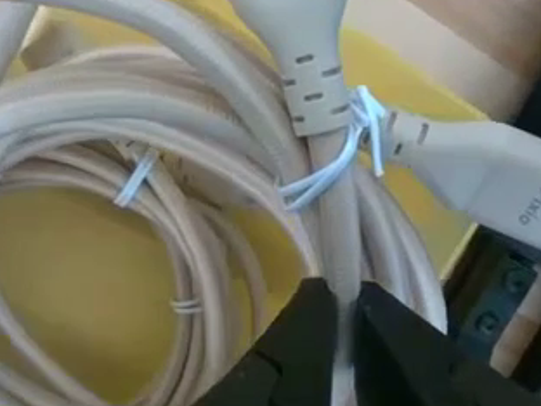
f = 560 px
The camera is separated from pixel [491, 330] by 0.223 metres.
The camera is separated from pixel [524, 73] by 0.237 metres.
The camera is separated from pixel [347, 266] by 0.103 metres.
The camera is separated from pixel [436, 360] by 0.070 metres.
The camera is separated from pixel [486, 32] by 0.231 metres.
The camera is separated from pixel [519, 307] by 0.247 metres.
